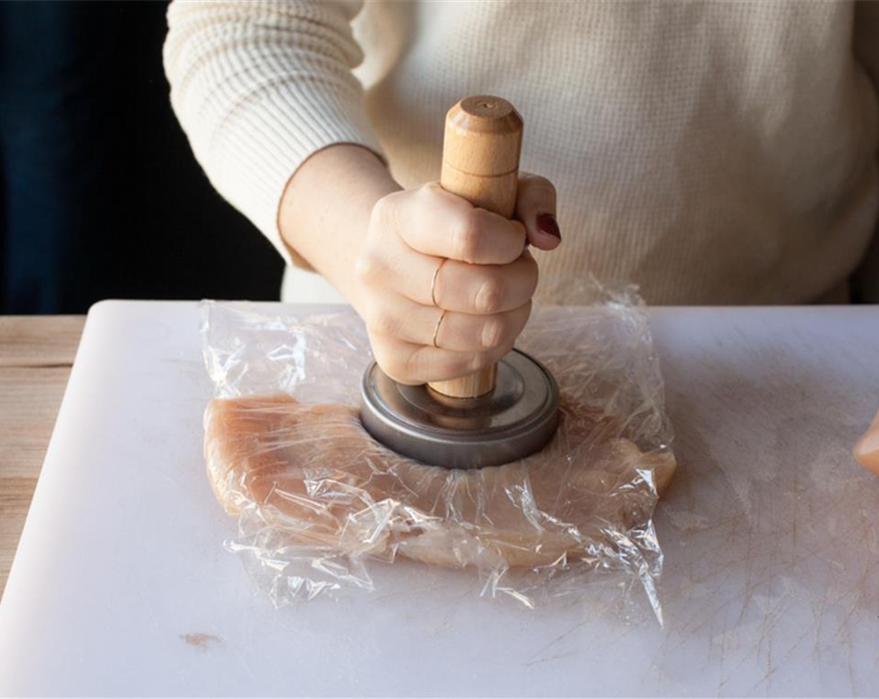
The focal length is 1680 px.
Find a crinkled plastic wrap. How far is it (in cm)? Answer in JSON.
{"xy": [413, 503], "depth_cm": 69.3}
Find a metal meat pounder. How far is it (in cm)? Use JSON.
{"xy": [495, 391], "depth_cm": 74.5}
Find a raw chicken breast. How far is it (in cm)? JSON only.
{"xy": [419, 498], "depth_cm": 69.7}
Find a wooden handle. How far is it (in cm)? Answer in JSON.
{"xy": [482, 185], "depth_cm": 67.2}
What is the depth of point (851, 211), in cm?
100.1
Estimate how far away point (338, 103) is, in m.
0.858
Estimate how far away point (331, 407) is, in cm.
74.9
